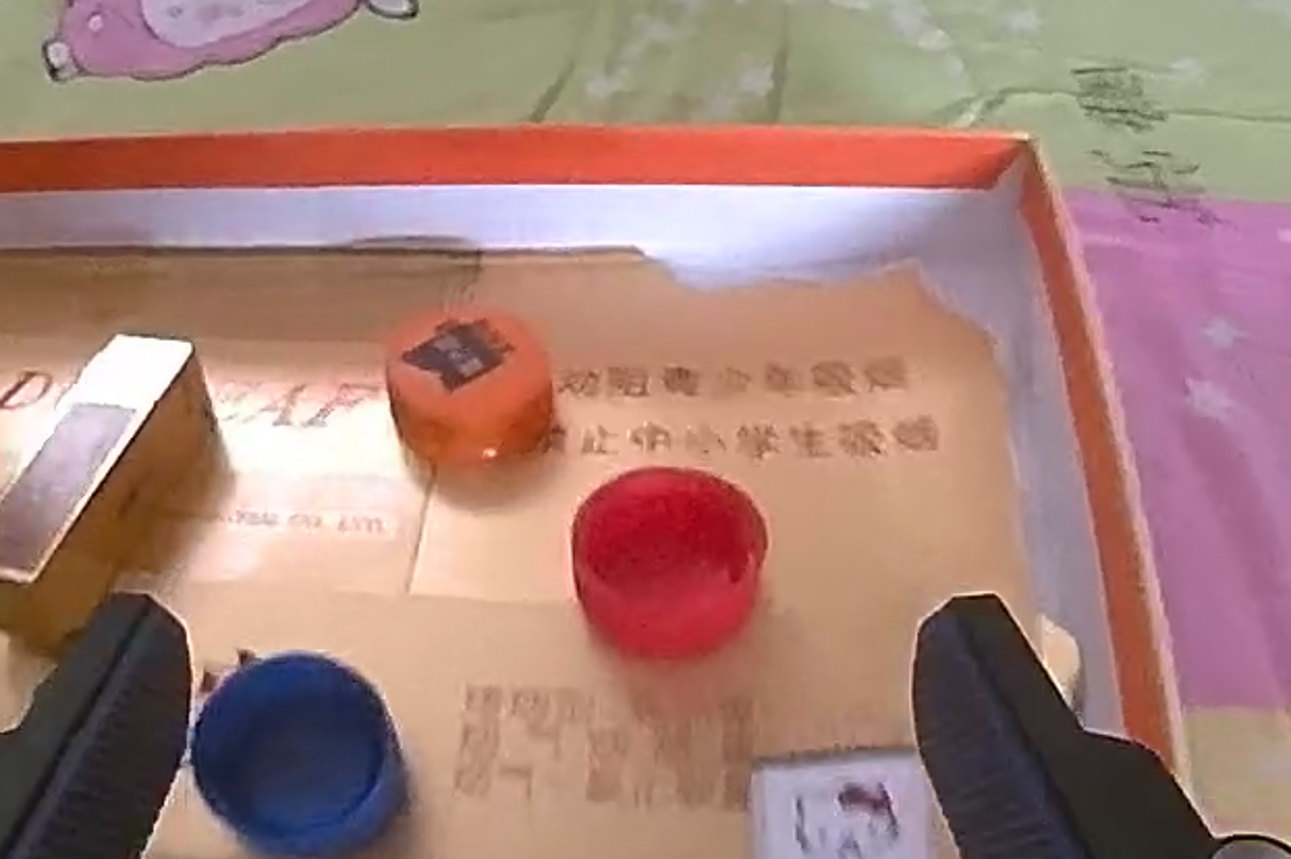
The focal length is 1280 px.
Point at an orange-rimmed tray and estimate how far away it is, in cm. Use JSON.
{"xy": [1065, 291], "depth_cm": 21.0}
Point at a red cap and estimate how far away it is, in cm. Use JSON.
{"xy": [671, 565], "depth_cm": 20.1}
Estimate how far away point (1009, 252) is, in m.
0.235
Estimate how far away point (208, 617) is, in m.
0.203
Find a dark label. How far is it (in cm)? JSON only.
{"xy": [459, 349], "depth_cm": 22.9}
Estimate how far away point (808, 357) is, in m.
0.237
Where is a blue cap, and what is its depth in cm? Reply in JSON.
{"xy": [297, 752], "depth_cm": 17.8}
